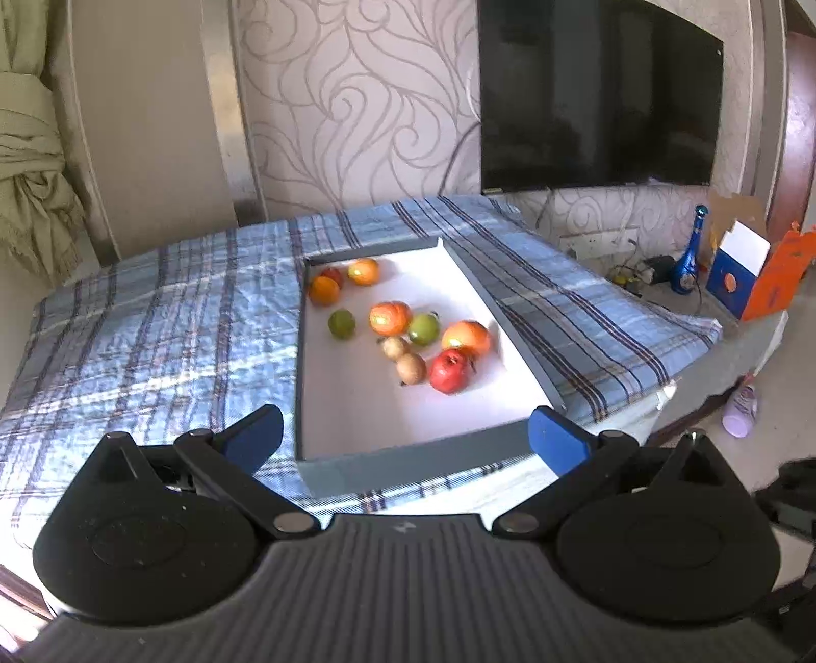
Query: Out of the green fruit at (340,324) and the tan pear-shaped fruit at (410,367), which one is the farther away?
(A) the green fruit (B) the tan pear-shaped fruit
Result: A
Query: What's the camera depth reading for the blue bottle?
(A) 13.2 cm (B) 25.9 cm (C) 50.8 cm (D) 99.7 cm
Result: D
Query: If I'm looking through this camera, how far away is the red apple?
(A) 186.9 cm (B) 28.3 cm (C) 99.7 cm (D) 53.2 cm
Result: B
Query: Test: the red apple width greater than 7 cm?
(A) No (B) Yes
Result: A
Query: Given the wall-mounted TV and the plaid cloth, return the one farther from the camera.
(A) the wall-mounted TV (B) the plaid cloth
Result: A
